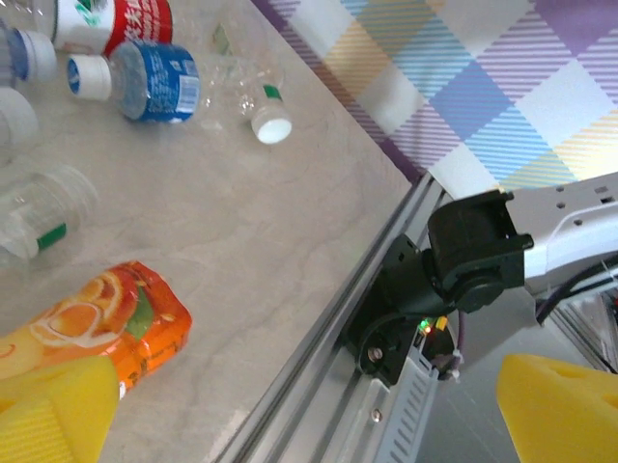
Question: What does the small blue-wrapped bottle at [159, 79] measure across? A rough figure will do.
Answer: approximately 2 inches

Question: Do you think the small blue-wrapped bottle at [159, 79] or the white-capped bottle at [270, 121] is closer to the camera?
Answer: the small blue-wrapped bottle

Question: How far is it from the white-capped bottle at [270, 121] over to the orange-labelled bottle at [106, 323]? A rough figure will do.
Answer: approximately 10 inches

